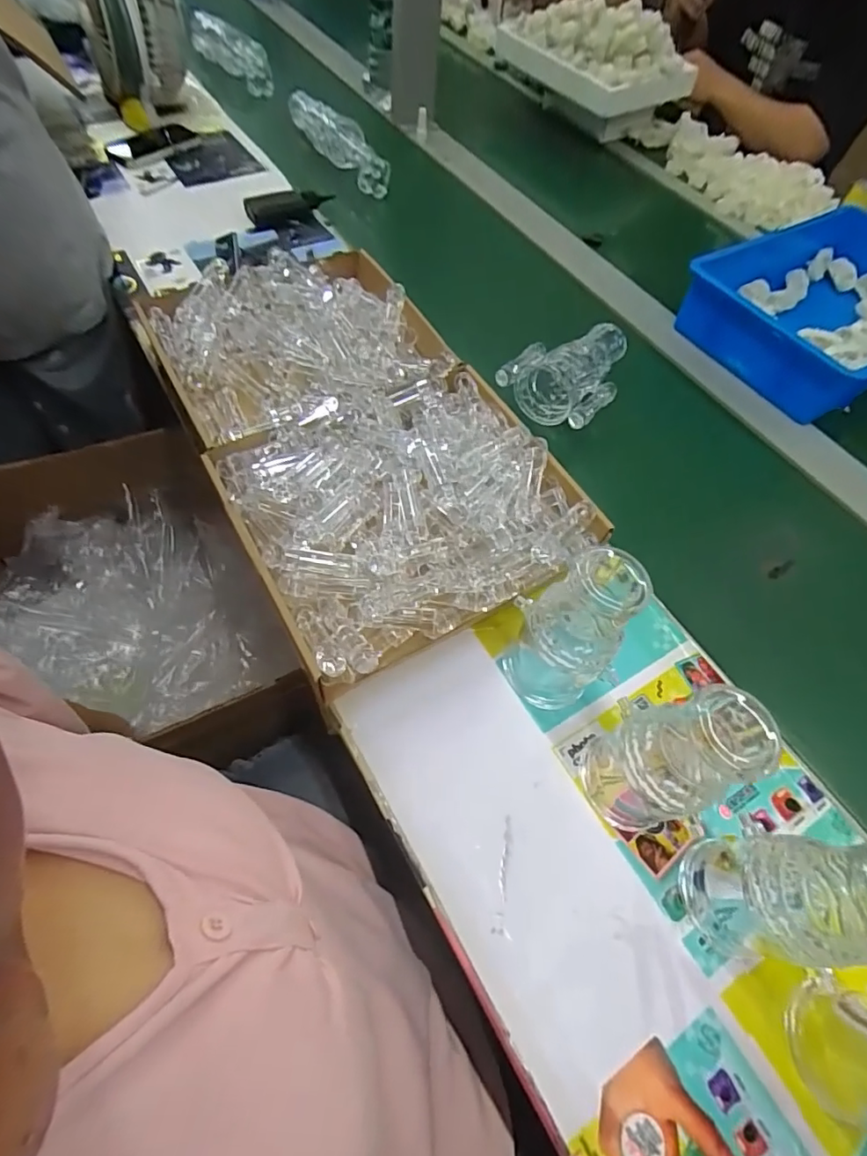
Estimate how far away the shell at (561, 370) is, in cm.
67.9
